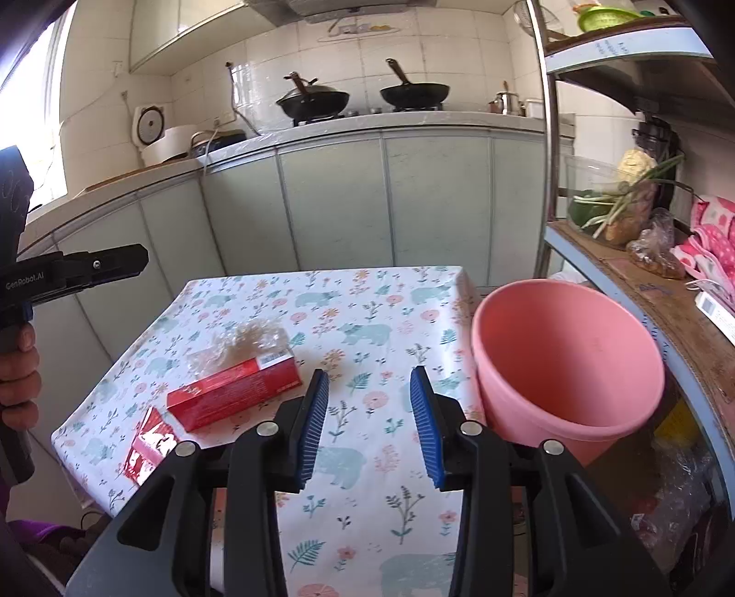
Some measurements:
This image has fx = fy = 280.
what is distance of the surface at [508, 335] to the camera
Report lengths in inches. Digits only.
12.6
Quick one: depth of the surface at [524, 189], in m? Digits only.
0.920
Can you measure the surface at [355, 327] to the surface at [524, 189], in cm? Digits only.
96.9
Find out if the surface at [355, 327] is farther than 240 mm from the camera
Yes
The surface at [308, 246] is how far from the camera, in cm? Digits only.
113.2
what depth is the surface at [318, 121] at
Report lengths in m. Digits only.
1.074
